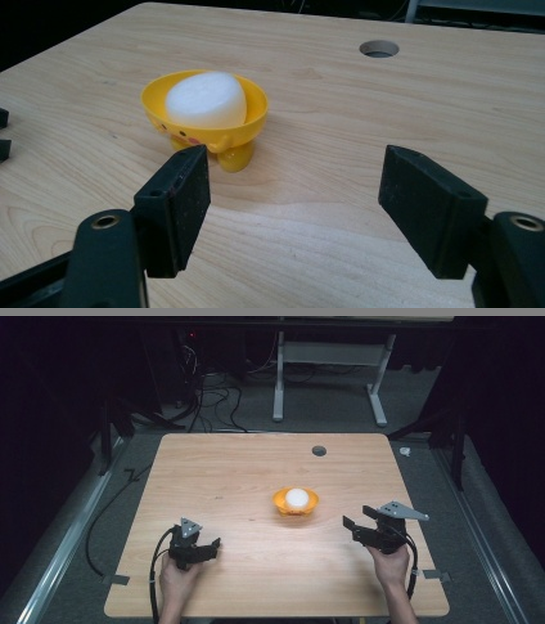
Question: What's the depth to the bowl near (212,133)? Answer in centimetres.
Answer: 20.6 cm.

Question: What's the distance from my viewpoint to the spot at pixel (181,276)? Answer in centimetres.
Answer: 18.9 cm.

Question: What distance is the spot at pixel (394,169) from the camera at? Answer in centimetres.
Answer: 9.3 cm.

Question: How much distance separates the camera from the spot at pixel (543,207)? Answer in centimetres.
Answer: 19.2 cm.

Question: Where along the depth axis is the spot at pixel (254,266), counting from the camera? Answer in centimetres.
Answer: 18.8 cm.

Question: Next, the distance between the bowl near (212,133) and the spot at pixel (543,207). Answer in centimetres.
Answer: 23.7 cm.

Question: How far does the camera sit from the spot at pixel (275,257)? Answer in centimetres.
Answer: 19.1 cm.

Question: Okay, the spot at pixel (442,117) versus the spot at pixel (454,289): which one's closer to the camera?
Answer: The spot at pixel (454,289).

